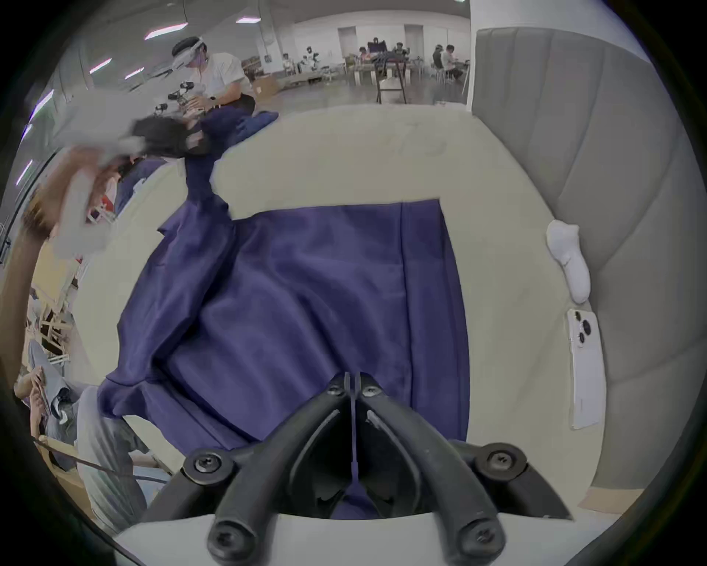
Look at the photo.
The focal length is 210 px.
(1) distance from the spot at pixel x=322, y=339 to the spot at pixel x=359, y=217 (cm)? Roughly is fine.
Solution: 17 cm
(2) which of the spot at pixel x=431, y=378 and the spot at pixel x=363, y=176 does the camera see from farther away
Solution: the spot at pixel x=363, y=176
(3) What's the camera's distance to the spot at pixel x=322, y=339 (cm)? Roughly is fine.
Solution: 21 cm
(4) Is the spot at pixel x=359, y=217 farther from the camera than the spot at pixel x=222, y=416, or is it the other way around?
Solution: the spot at pixel x=359, y=217
